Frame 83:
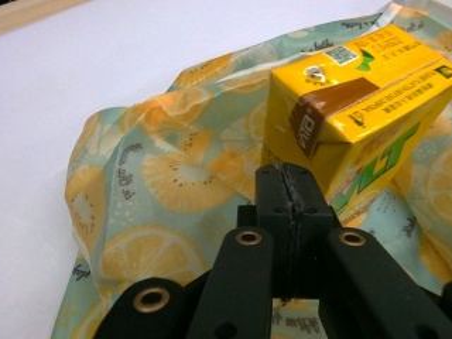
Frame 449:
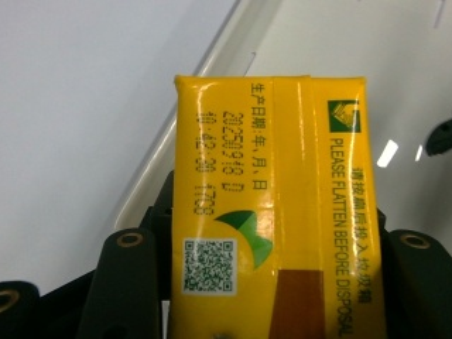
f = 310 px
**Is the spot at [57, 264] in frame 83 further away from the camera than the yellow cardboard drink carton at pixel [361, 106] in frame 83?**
yep

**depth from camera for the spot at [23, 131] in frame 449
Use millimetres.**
About 210 millimetres from the camera.

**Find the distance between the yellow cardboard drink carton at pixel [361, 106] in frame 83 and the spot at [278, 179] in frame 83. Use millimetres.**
37 millimetres

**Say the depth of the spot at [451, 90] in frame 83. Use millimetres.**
The depth is 105 millimetres.

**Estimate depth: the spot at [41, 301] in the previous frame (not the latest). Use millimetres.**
Its depth is about 171 millimetres.

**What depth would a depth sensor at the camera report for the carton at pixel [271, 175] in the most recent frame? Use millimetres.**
Looks like 70 millimetres.

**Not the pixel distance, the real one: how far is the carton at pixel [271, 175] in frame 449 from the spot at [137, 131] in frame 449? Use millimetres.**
It comes to 163 millimetres.

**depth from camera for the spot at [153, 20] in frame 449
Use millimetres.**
Looks like 246 millimetres.

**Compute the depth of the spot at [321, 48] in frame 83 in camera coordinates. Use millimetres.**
189 millimetres, roughly.

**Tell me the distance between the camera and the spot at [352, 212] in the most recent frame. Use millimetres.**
Roughly 70 millimetres from the viewpoint.

